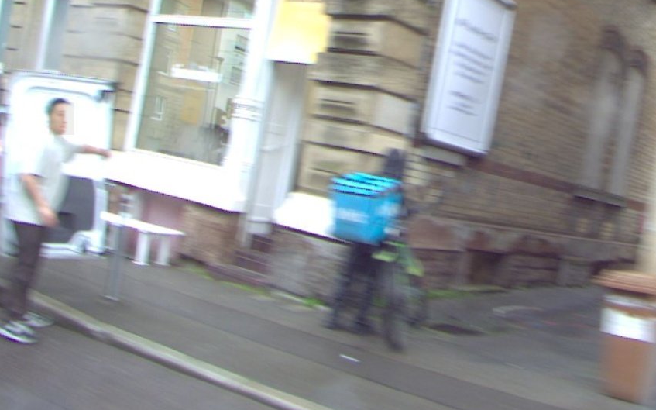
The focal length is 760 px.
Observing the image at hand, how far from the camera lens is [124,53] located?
34.9 ft

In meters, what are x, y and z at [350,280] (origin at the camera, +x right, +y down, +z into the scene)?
(0.21, 0.62, 6.57)

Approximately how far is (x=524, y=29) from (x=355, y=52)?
115 inches

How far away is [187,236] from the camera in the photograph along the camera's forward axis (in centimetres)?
950

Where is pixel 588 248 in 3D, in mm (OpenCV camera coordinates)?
(4277, 688, 12079)

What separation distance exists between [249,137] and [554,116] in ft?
14.2

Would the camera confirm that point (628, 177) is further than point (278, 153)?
Yes

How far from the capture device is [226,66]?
39.2 ft

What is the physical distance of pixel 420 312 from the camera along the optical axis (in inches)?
286

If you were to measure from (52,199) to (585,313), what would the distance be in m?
6.38

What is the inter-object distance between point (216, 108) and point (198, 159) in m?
1.64

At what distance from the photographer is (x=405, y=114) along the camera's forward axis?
8.06m

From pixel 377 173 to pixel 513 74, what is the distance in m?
3.91

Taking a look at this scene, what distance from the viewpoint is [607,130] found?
12.0 m

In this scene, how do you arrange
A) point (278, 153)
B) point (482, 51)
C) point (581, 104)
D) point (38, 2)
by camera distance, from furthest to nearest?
point (38, 2) > point (581, 104) > point (278, 153) > point (482, 51)

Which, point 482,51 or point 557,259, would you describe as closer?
point 482,51

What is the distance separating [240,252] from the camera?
29.7ft

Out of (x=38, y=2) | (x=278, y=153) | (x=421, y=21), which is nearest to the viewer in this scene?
(x=421, y=21)

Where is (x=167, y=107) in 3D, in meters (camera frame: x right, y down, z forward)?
(-2.18, -1.32, 11.23)

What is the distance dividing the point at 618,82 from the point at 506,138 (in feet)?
11.8

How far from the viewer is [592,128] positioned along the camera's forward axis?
1162 cm

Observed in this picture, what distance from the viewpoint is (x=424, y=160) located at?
27.8ft

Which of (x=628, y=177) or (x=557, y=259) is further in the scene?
(x=628, y=177)
